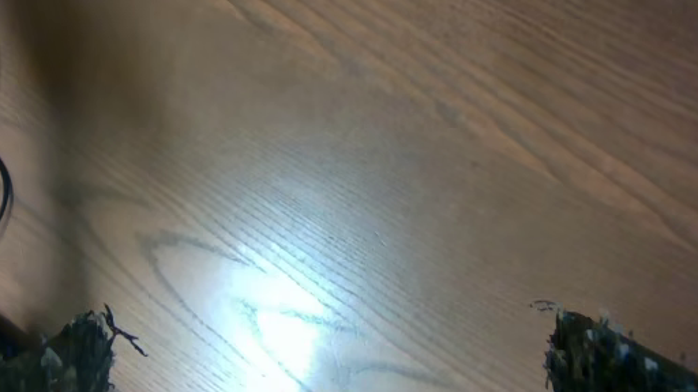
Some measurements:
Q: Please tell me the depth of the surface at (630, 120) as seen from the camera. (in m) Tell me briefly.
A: The surface at (630, 120) sits 0.323 metres from the camera.
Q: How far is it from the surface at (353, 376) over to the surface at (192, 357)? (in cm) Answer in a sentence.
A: The actual distance between the surface at (353, 376) and the surface at (192, 357) is close to 14.9 centimetres.
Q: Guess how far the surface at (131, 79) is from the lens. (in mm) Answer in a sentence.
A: Seen from the camera, the surface at (131, 79) lies at a depth of 377 millimetres.
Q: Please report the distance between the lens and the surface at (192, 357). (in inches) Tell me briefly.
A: The depth of the surface at (192, 357) is 15.7 inches.
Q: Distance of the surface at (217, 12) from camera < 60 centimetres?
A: yes
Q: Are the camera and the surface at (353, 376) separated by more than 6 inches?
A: yes
